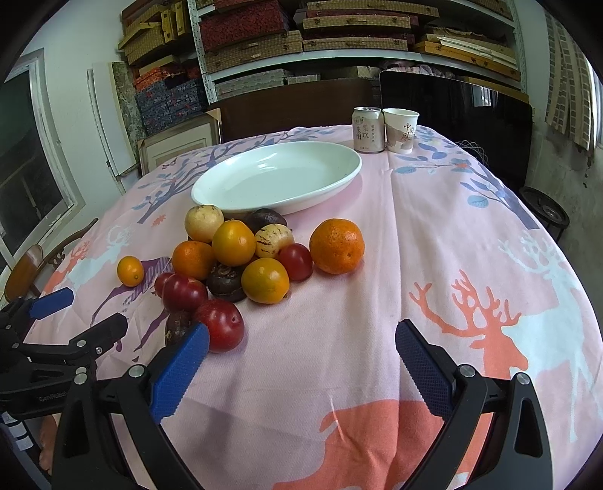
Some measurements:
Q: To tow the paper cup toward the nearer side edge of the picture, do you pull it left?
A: no
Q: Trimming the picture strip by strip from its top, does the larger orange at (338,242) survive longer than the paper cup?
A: yes
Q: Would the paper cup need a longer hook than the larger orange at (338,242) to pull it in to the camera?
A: yes
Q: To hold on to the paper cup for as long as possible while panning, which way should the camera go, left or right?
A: right
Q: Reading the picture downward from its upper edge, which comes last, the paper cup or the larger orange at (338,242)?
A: the larger orange
